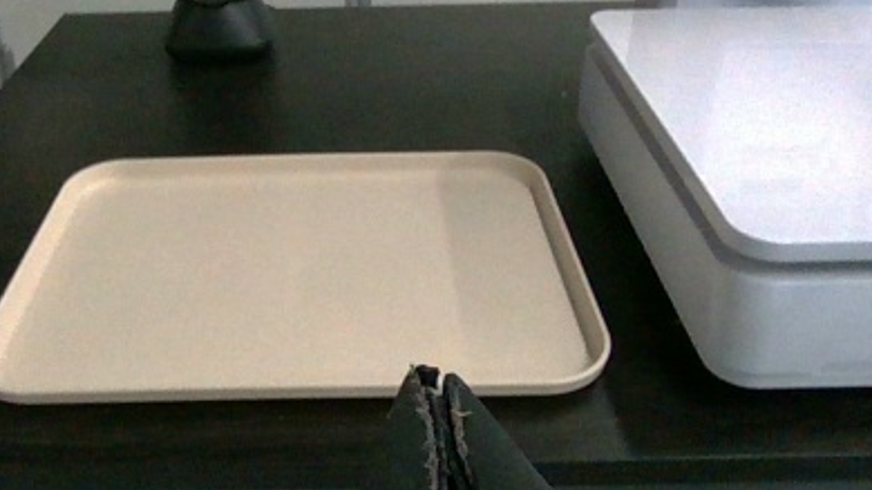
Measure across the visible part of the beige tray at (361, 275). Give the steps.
Actual size ≈ 30.3 cm
Edges: (10, 282), (583, 271)
Size in pixels = √((583 − 10)² + (282 − 271)²) = 573 px
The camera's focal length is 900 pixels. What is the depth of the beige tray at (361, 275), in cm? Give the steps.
Distance from the camera = focal length × actual size ÷ size in pixels = 900 × 30.3 ÷ 573 = 47.6 cm
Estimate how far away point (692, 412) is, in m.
0.394
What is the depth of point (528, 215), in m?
0.538
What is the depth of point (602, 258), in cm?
49.8
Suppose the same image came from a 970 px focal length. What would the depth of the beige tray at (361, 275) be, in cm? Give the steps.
Distance from the camera = focal length × actual size ÷ size in pixels = 970 × 30.3 ÷ 573 = 51.3 cm
